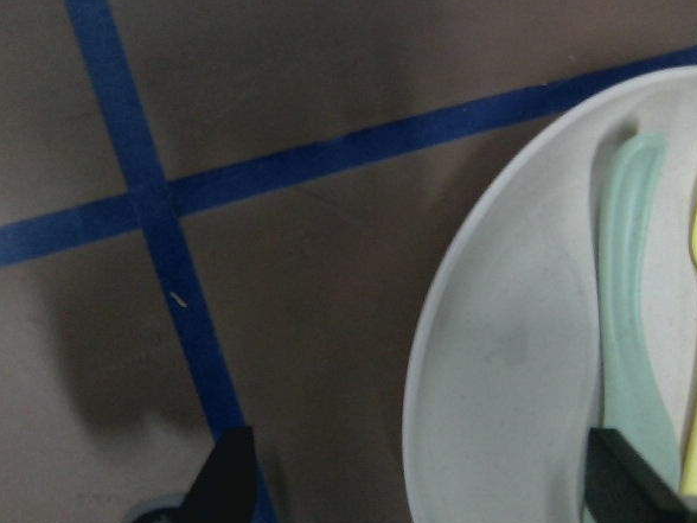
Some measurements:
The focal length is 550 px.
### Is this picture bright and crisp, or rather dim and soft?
It is rather dim and a little soft.

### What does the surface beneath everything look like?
It is a plain brownish surface with crossing strips of blue tape.

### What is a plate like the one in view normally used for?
Serving or holding food

### For this image, is the camera closer to the point near (628, 311) or not, when compared with the spot at pixel (250, 511)?
no

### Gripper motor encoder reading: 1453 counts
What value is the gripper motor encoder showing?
1453 counts

